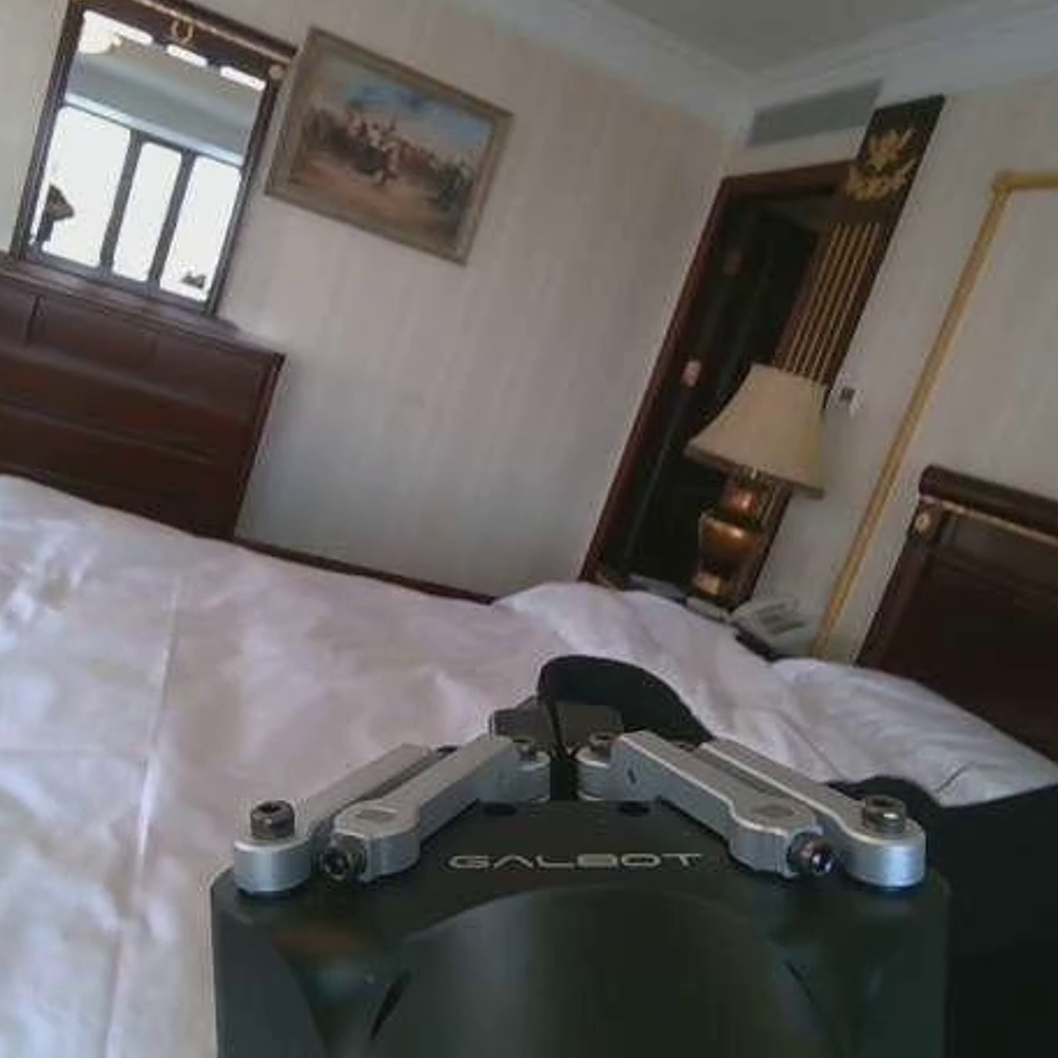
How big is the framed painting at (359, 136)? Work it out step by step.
True size ~ 77.0 cm
Edges: (287, 109), (487, 184)
Size in the image = sqrt((487 - 287)**2 + (184 - 109)**2) = 214 px
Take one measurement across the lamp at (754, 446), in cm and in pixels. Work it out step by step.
True size ~ 56.6 cm
Edges: (749, 557), (759, 365)
Size in the image = sqrt((759 - 749)**2 + (557 - 365)**2) = 192 px
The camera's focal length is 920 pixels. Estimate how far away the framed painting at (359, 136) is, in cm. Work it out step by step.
Distance from the camera = focal length * true size / size in the image = 920 * 77.0 / 214 = 331.0 cm
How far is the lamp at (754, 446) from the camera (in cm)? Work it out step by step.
Distance from the camera = focal length * true size / size in the image = 920 * 56.6 / 192 = 271.2 cm
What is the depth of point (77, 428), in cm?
284.8
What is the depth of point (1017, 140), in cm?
240.4
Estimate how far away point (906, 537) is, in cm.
241.7
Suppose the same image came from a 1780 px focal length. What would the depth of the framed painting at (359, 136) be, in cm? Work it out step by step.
Distance from the camera = focal length * true size / size in the image = 1780 * 77.0 / 214 = 640.5 cm
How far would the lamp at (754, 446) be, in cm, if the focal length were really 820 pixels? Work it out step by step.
Distance from the camera = focal length * true size / size in the image = 820 * 56.6 / 192 = 241.7 cm
